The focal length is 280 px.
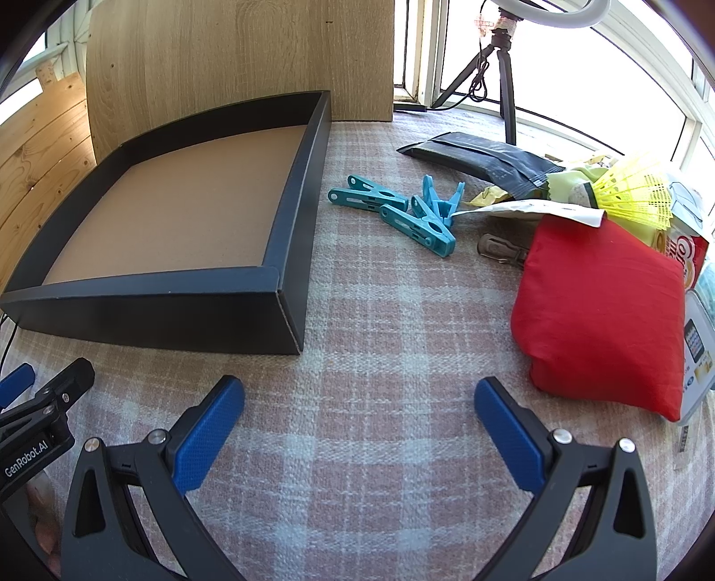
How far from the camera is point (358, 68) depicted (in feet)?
0.86

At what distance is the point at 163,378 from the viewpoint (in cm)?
11.2

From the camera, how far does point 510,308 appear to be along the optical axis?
139mm

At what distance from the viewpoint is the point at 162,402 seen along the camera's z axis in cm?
10.4

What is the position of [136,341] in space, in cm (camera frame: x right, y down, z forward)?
(-12.6, 2.5, 11.6)

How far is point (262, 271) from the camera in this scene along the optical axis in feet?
0.29

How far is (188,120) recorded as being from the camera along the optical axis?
26.9cm

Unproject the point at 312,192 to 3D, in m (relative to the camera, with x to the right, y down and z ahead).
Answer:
(-0.029, -0.066, 0.163)

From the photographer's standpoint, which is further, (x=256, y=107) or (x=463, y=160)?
(x=256, y=107)

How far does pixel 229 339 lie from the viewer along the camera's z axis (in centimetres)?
11.0

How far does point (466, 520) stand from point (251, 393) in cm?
10.8

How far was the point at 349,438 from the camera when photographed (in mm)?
101

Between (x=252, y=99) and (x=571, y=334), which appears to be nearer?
(x=571, y=334)

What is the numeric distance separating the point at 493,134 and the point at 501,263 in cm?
29.3

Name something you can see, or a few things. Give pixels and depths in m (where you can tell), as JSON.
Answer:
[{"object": "red cloth bag", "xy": [603, 309]}, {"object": "shallow black tray", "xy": [286, 286], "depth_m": 0.094}, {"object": "dark metal clip", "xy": [501, 250], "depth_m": 0.157}, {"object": "upright wooden board", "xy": [241, 58]}, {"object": "dark flat pouch", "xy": [483, 157], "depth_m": 0.187}, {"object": "yellow shuttlecock", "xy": [635, 192]}]

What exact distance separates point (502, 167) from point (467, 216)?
0.05m

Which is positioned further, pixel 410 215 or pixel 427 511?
pixel 410 215

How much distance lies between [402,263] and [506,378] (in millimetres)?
86
